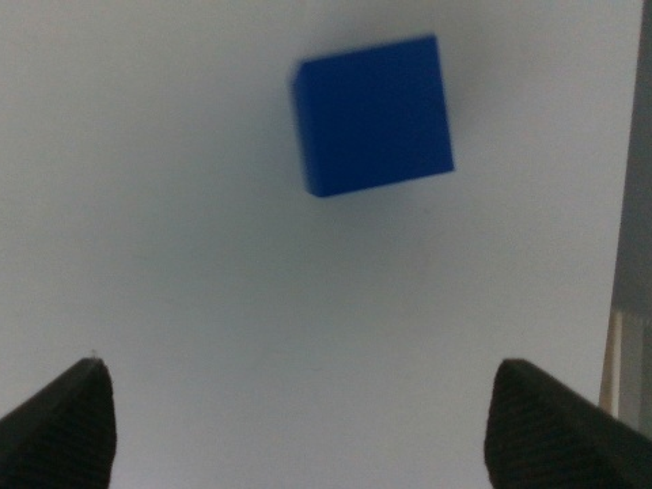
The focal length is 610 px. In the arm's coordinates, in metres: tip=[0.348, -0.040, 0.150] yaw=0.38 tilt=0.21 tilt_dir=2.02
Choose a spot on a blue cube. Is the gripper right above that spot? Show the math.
Blue cube: at (368, 93)
Going straight down, the gripper lands at: (288, 266)
Error right in the picture ≈ 0.024 m
Error up in the picture ≈ 0.069 m
Picture right, in the arm's axes = (cos(yaw), sin(yaw)) = (cos(0.38), sin(0.38)) = (0.929, 0.371)
Picture up, in the arm's axes = (-sin(yaw), cos(yaw)) = (-0.371, 0.929)
Move = error right · picture right + error up · picture up = 0.024 · (0.929, 0.371) + 0.069 · (-0.371, 0.929) = (-0.003, 0.073) m
Target = tip + move = (0.348, -0.040) + (-0.003, 0.073) = (0.345, 0.033) m
Length of the move = √((-0.003)² + 0.073²) = 0.073 m
Lined up (within 0.02 m)? 0.073 ≥ 0.02, so no
